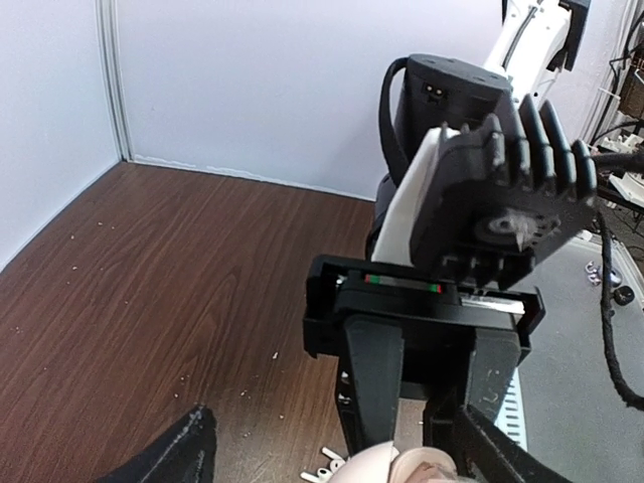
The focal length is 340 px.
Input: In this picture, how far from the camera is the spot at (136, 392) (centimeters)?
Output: 31.7
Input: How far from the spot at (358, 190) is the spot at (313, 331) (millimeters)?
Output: 586
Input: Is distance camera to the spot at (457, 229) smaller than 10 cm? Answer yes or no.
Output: Yes
